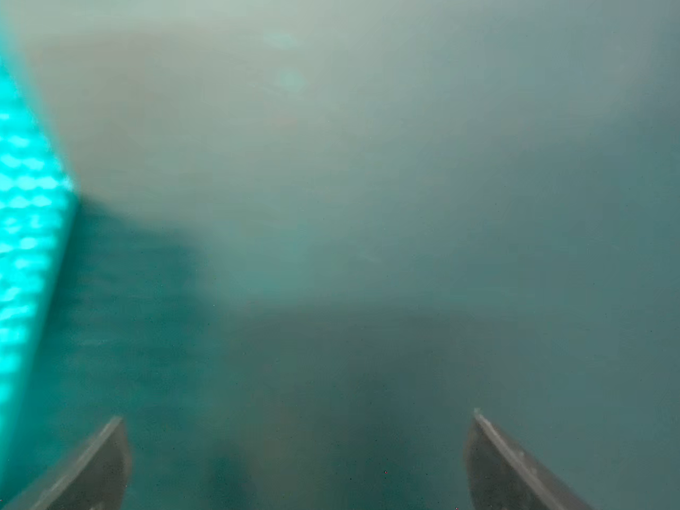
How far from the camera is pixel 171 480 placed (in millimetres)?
128

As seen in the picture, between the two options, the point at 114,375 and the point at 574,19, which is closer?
the point at 114,375

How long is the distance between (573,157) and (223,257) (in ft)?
0.61

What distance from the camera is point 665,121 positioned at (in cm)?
22.1

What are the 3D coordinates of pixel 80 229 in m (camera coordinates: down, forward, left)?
(-0.013, 0.172, 0.141)

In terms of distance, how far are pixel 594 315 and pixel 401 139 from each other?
0.385ft

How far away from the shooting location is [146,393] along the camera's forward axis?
5.51 inches

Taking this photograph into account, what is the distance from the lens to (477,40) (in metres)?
0.25

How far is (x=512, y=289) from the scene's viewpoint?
0.561 ft

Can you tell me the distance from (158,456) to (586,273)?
194 millimetres

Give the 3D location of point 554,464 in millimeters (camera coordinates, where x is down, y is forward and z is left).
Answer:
(68, 141, -73)

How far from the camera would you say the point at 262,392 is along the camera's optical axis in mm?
144

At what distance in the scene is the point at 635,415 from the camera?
15.1 centimetres

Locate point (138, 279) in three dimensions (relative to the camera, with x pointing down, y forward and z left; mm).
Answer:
(11, 161, 100)

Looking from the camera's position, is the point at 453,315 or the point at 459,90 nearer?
the point at 453,315

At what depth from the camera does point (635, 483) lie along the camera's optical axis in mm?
141

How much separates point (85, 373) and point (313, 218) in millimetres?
125

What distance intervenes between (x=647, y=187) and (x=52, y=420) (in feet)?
0.96

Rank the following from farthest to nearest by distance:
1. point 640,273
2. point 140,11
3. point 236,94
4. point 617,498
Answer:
1. point 140,11
2. point 236,94
3. point 640,273
4. point 617,498

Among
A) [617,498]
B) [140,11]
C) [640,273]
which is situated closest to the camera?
[617,498]

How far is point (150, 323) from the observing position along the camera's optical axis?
15.3cm

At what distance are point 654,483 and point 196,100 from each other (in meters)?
0.27
